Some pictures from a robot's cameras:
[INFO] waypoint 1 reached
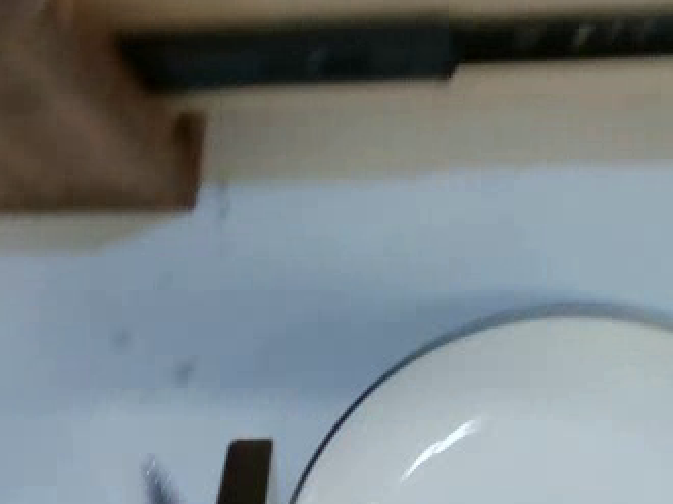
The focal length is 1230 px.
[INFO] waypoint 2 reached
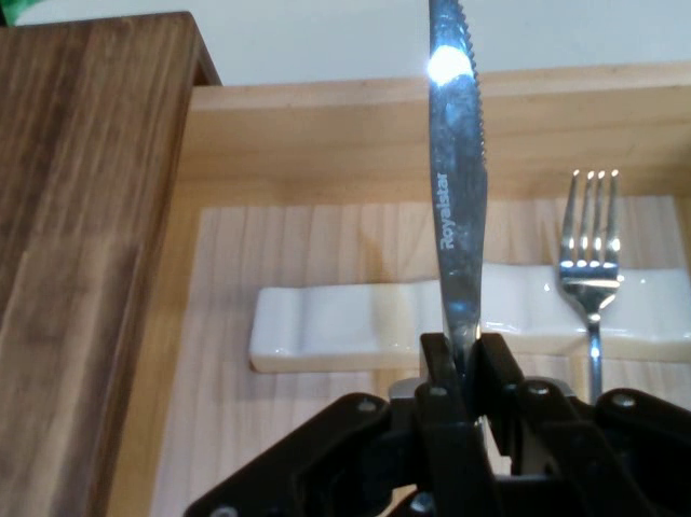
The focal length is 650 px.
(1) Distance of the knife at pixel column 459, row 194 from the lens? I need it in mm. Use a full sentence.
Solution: The distance from the camera to the knife at pixel column 459, row 194 is 171 mm.
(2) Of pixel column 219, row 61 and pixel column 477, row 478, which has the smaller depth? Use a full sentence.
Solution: Between pixel column 477, row 478 and pixel column 219, row 61, the nearer to the camera turns out to be pixel column 477, row 478.
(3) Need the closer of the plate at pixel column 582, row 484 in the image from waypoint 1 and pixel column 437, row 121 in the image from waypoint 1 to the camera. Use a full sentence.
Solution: Comparing how far the plate at pixel column 582, row 484 in the image from waypoint 1 and pixel column 437, row 121 in the image from waypoint 1 are from the camera, the nearer is the plate at pixel column 582, row 484 in the image from waypoint 1.
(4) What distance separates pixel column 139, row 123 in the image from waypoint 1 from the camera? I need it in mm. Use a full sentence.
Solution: Measured from the camera, pixel column 139, row 123 in the image from waypoint 1 is 409 mm away.
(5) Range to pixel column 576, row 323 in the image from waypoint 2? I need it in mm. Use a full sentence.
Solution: Along the camera's viewing axis, pixel column 576, row 323 in the image from waypoint 2 is 314 mm out.
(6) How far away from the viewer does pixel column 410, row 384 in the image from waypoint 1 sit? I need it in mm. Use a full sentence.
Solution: Looking through the camera, pixel column 410, row 384 in the image from waypoint 1 is about 380 mm away.
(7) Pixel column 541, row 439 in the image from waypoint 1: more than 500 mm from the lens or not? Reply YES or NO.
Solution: NO
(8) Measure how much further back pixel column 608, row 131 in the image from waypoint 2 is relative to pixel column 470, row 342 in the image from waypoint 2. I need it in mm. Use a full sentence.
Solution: Measured from the camera, pixel column 608, row 131 in the image from waypoint 2 sits behind pixel column 470, row 342 in the image from waypoint 2 by 145 mm.
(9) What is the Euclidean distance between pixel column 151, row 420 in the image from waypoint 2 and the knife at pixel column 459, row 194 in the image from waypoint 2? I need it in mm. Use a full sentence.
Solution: The straight-line distance between pixel column 151, row 420 in the image from waypoint 2 and the knife at pixel column 459, row 194 in the image from waypoint 2 is 237 mm.
